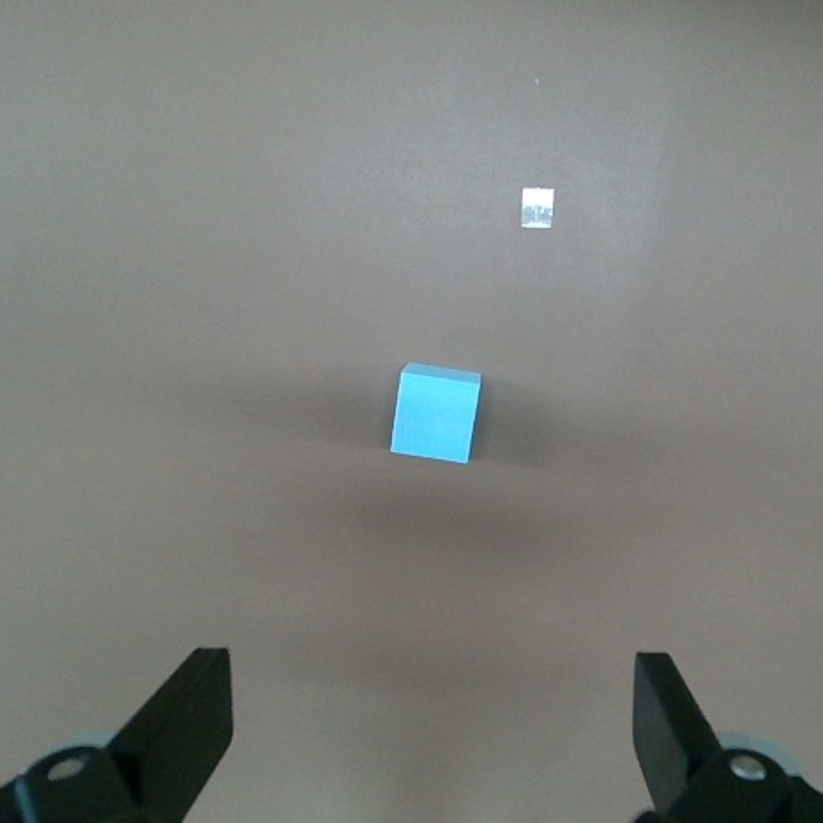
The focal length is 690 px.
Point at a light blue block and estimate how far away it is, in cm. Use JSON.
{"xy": [437, 414], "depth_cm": 51.7}
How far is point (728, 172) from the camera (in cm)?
52.4
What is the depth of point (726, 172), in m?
0.524
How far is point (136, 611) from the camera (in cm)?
60.9
